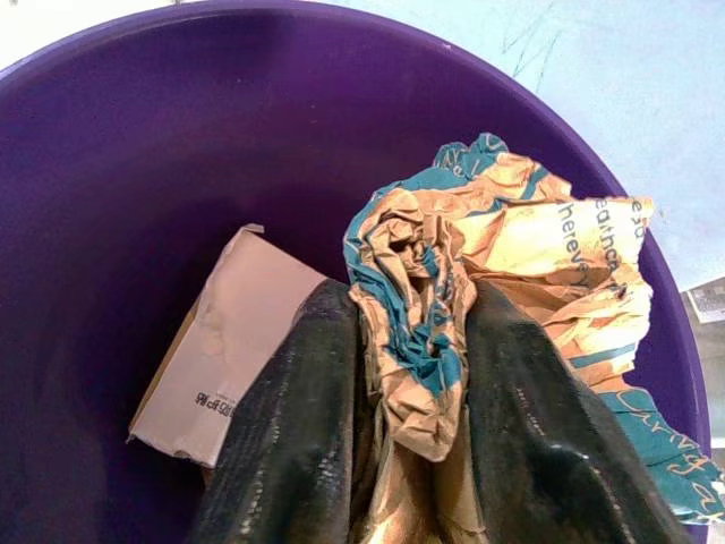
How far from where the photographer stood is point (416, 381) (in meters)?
0.073

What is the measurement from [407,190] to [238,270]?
0.824ft

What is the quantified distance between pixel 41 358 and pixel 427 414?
208mm

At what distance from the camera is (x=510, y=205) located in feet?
0.341

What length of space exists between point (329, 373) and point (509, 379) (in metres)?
0.025

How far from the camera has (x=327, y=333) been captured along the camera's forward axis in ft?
0.235

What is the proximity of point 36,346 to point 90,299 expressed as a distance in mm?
33

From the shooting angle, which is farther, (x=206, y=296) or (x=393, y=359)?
(x=206, y=296)

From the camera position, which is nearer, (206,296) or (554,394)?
(554,394)

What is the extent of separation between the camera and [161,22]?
165 millimetres

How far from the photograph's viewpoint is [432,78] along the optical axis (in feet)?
0.655

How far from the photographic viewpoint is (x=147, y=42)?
0.557 ft

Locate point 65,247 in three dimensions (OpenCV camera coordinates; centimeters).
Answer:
(-13.3, -0.7, 20.5)

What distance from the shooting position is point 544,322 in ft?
0.331

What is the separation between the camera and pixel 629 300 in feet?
0.325

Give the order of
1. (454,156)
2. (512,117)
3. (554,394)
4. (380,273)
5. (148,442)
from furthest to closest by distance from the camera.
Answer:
(148,442), (512,117), (454,156), (380,273), (554,394)

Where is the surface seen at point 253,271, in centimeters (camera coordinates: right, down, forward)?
(-7.9, 0.6, 33.2)

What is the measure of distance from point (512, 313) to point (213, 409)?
28.6 centimetres

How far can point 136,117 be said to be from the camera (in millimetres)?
194

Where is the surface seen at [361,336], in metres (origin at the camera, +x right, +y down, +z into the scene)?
(0.000, 0.012, 0.079)

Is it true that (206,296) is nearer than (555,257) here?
No

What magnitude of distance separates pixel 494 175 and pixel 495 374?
0.055 m

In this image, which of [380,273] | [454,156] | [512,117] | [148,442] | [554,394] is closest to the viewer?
[554,394]
